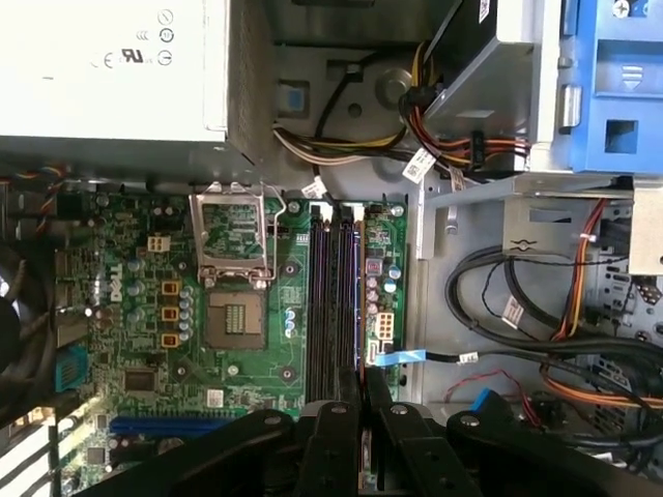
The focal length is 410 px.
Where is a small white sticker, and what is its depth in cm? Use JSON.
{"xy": [420, 165], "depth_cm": 26.0}
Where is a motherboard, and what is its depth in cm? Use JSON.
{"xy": [212, 295], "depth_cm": 28.5}
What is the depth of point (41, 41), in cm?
13.7
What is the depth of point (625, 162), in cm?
13.4
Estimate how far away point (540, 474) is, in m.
0.09
